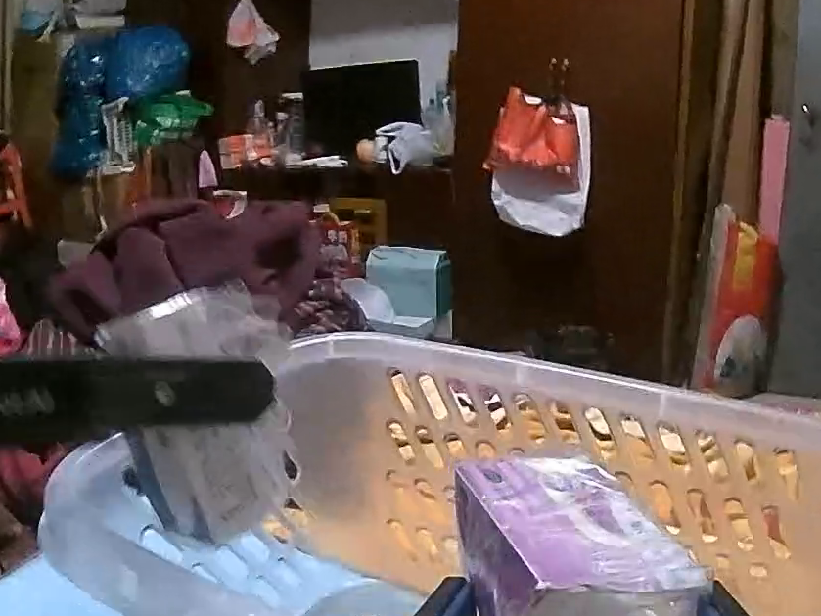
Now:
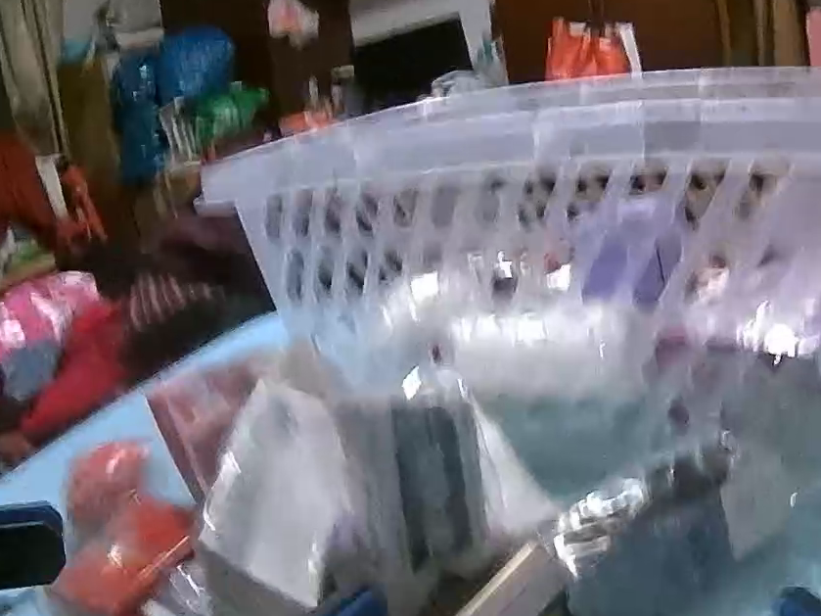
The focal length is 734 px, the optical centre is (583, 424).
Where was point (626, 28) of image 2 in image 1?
[582, 111]
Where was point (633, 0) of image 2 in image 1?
[595, 82]
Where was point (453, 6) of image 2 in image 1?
[413, 50]
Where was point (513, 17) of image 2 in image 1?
[471, 74]
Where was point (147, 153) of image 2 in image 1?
[83, 147]
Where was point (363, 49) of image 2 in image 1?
[316, 77]
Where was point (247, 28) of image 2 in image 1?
[205, 35]
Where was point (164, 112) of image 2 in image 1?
[108, 109]
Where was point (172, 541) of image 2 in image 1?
out of view
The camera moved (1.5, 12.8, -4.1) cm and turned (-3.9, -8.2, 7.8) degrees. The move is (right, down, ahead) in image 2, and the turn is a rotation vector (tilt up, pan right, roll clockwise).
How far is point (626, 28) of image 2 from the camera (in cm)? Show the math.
Same point in image 1: (582, 111)
Lens distortion: too large to triangulate
Depth ≈ 211.3 cm
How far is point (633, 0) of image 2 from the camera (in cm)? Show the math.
Same point in image 1: (595, 82)
Lens distortion: too large to triangulate
Depth ≈ 207.9 cm
